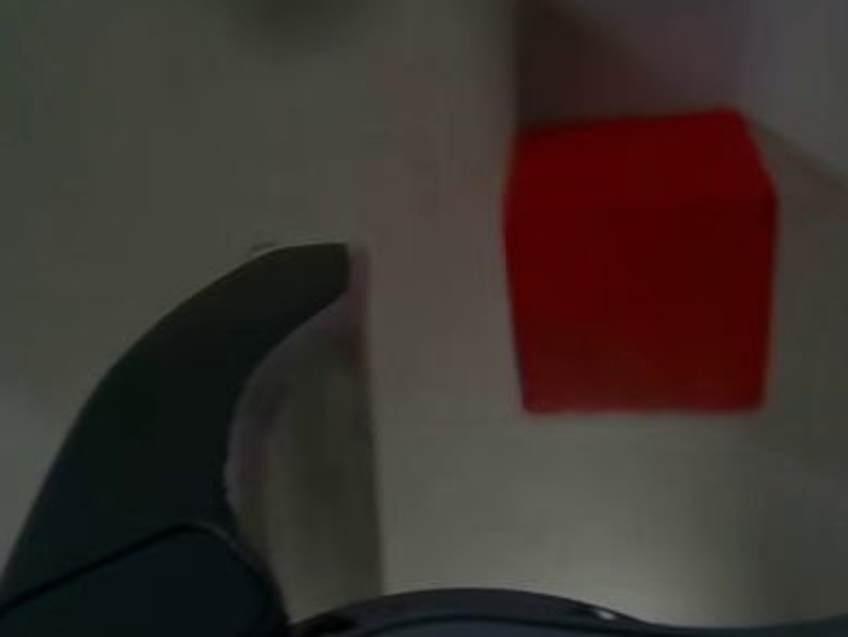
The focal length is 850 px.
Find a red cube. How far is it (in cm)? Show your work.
Location: (639, 219)
Edge pixels: (509, 265), (772, 259)
Size in pixels = sqrt((772 - 509)**2 + (265 - 259)**2) = 263 px
True size ~ 3.6 cm
Distance from the camera = focal length * true size / size in pixels = 850 * 3.6 / 263 = 11.6 cm
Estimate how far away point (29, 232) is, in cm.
20.2
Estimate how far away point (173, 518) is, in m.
0.075
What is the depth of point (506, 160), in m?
0.162
